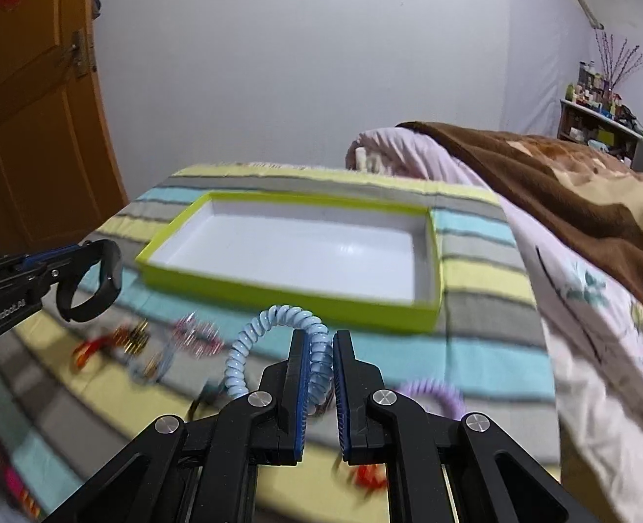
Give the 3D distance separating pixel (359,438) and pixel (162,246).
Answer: 303 millimetres
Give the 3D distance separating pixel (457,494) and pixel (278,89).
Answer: 1384 millimetres
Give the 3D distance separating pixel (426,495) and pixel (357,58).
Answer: 1458 millimetres
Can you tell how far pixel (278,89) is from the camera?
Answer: 1154 millimetres
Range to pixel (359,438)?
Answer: 62 millimetres
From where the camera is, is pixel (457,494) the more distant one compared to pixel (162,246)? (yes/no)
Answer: no
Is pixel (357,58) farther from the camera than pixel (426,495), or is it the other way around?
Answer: pixel (357,58)
